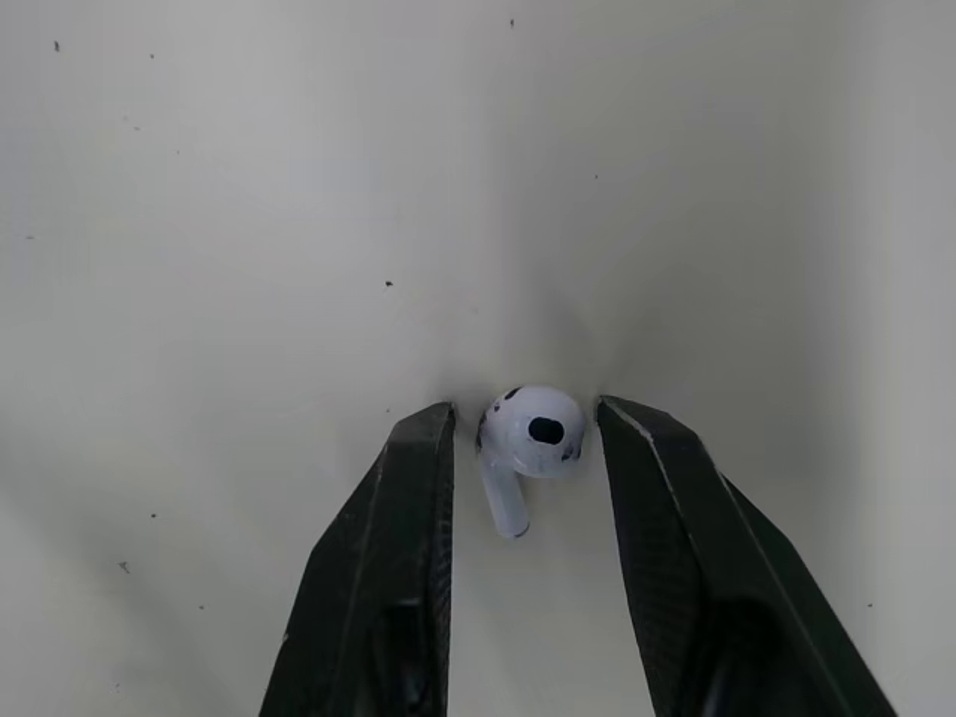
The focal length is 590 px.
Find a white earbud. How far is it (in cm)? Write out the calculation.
Location: (532, 429)
Edge pixels: (487, 497), (561, 394)
Size in pixels = √((561 − 487)² + (497 − 394)²) = 127 px
True size ≈ 2.4 cm
Depth = focal length × true size ÷ size in pixels = 590 × 2.4 ÷ 127 = 11.1 cm
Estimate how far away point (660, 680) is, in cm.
7.1
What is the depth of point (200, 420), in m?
0.11
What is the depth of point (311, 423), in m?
0.11
